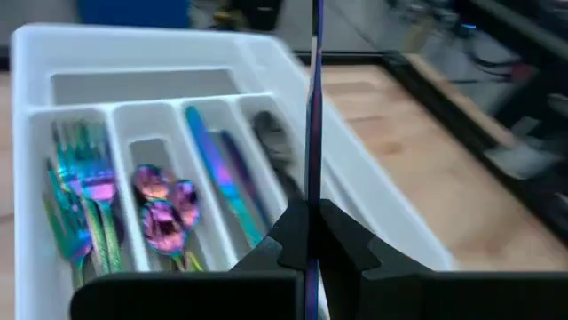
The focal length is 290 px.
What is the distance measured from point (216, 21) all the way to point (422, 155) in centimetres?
196.7

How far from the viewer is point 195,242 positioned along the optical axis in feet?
0.76

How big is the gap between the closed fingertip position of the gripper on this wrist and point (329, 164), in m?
0.25

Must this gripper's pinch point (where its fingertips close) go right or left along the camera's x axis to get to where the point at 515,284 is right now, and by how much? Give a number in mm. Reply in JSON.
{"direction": "right", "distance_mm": 18}

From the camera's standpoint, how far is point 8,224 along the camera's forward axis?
0.21m

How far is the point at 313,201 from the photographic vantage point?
10.2 cm

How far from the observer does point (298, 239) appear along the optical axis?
72 mm

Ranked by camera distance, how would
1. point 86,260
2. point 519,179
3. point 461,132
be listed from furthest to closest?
point 461,132 > point 519,179 > point 86,260

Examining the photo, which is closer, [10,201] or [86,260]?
[86,260]

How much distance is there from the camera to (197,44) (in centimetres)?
36.9

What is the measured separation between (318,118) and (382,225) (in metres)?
0.24

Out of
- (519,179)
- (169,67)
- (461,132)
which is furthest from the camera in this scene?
(461,132)

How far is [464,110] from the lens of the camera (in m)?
0.56

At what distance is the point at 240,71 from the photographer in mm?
407

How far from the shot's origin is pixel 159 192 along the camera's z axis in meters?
0.23

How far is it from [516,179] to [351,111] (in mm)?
280

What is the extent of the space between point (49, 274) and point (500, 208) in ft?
1.69

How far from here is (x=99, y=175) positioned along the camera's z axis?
0.22 m

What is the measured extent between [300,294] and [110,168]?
0.24 m

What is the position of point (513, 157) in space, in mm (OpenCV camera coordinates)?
(365, -8, 458)

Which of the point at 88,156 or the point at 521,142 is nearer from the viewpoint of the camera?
the point at 88,156

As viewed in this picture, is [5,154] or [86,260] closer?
[86,260]

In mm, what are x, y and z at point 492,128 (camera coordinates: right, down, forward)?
(396, -66, 548)

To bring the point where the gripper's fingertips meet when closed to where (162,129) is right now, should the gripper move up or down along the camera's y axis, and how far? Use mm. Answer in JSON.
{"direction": "up", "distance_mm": 52}

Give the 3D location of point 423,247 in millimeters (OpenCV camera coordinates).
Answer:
(133, 82, 278)

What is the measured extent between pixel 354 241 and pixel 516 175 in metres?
0.52

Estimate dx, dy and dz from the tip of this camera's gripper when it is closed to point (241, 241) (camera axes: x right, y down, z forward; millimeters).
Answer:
(-49, 49, 140)
